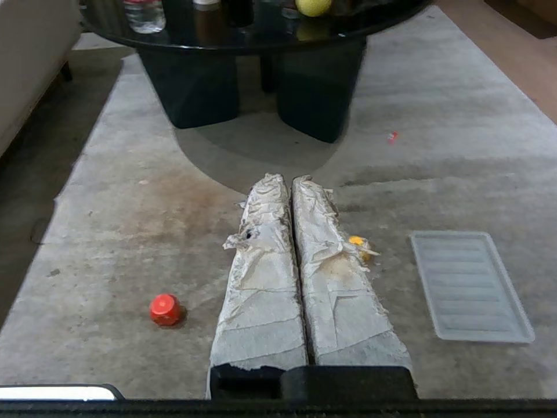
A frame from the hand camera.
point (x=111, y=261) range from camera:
35.4 in.
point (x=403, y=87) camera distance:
56.0 in.
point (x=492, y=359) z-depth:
28.9 in.
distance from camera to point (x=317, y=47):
28.7 in.
